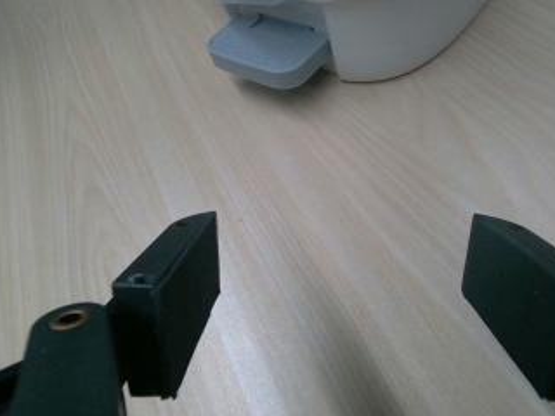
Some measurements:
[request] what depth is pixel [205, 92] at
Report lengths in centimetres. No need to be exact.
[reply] 24 cm
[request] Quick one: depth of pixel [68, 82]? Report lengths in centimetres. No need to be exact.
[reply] 29 cm
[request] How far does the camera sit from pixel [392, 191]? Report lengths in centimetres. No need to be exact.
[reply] 17 cm
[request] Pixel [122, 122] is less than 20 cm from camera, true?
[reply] No
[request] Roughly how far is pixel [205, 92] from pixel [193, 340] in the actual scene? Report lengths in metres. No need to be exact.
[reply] 0.19 m
